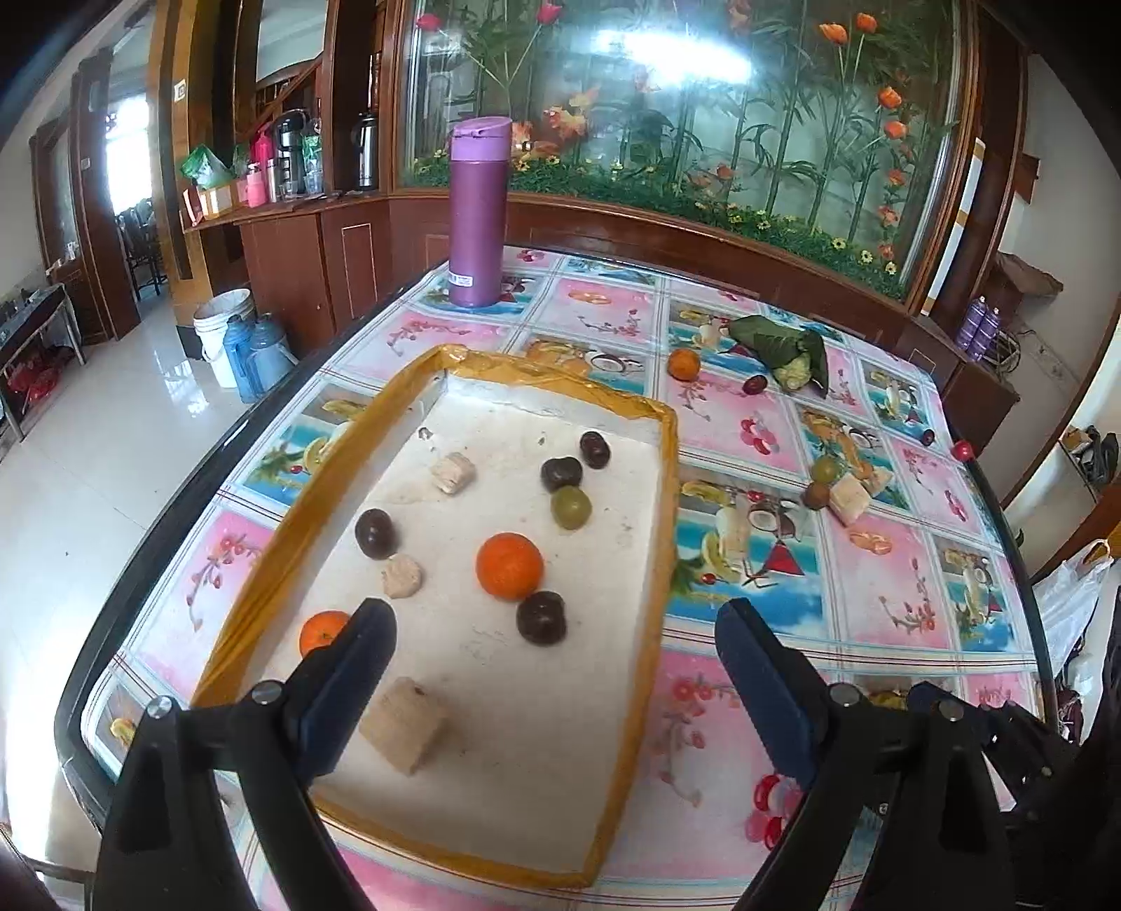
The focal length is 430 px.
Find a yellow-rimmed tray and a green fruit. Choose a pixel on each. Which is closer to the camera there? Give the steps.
Yellow-rimmed tray: pixel (519, 798), depth ≈ 15.5 cm
Green fruit: pixel (569, 504), depth ≈ 25.2 cm
Comparison: 15.5 < 25.2
Answer: yellow-rimmed tray
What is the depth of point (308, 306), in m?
1.281
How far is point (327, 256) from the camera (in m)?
1.150
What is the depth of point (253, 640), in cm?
16.2
